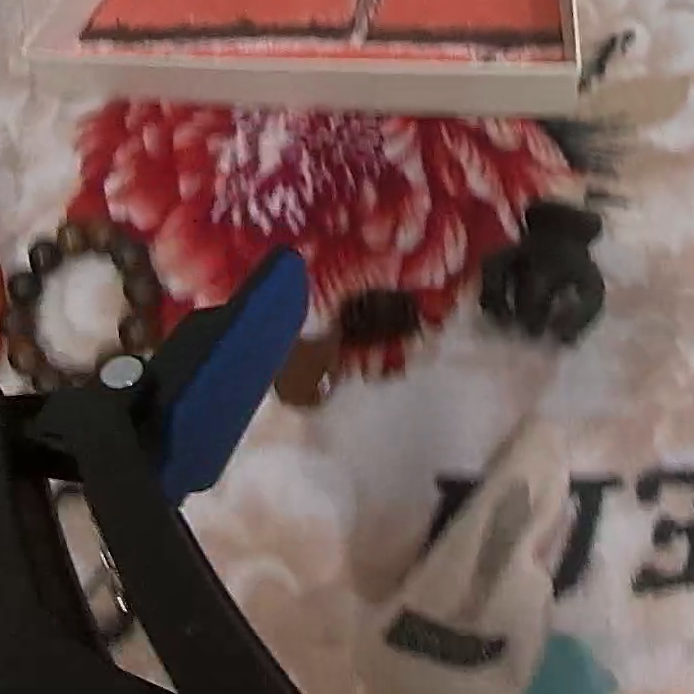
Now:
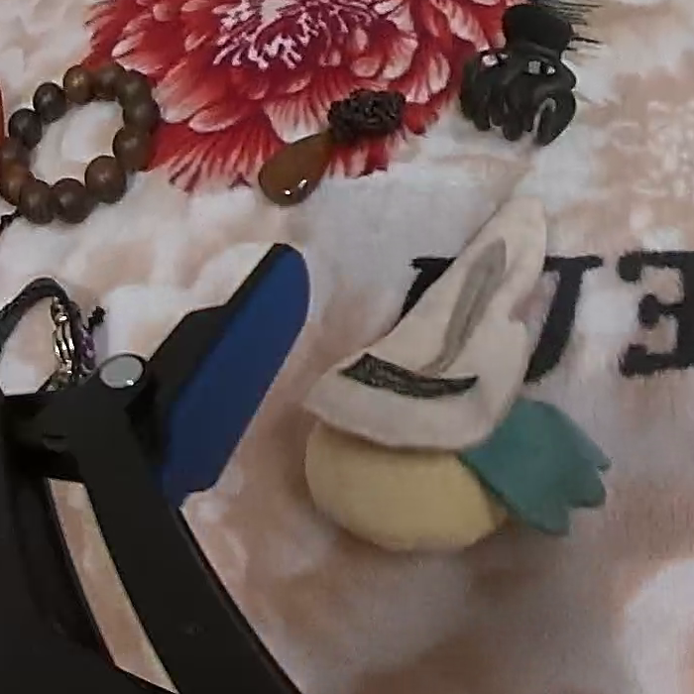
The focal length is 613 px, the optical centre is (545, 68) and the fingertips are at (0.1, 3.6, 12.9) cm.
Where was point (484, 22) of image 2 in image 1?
[504, 174]
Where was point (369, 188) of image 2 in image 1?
[387, 394]
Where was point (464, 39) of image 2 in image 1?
[483, 199]
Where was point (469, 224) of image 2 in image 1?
[492, 440]
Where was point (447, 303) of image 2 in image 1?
[473, 546]
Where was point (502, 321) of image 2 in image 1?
[527, 564]
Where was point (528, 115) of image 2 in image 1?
[552, 308]
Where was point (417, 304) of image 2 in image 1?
[444, 537]
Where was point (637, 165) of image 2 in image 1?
[663, 366]
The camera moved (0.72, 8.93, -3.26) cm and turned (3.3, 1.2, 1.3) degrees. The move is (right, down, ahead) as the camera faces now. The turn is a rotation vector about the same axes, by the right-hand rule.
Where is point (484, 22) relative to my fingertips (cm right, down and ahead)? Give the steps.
Match in image 1: (504, 174)
Lens distortion: small
Corrected for the turn = (504, 174) rotated by (-3.3, -1.2, -1.3) degrees = (493, 212)
Parallax in y = 212 - 22 = 190 px
Pixels from centre = 212 - 68 = 144 px
Depth = (focal length * move down - pixels from centre * move ahead) / parallax = (613 * 8.93 - 144 * (-3.26)) / 190 = (5474.09 - (-469.44)) / 190 = 5943.53 / 190 = 31.3 cm
Right of the camera = (x - centre x) * depth / focal length = (484 - 545) * 31.3 / 613 = -3.1 cm
Down from the camera = (y - centre y) * depth / focal length = (22 - 68) * 31.3 / 613 = -2.3 cm
From the fingertips = (right, down, depth) - fingertips = (-3.1, -2.3, 31.3) - (0.1, 3.6, 12.9) = (-3.2, -5.9, 18.4) cm
Between the fingers? no
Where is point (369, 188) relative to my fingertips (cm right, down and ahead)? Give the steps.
Match in image 1: (387, 394)
Lens distortion: too large to triangulate
Depth ~ 22.4 cm
Right of the camera ~ -6.7 cm
Down from the camera ~ 4.6 cm
From the fingertips = (right, down, depth) - fingertips = (-6.7, 4.6, 22.4) - (0.1, 3.6, 12.9) = (-6.8, 1.0, 9.5) cm
Between the fingers? no
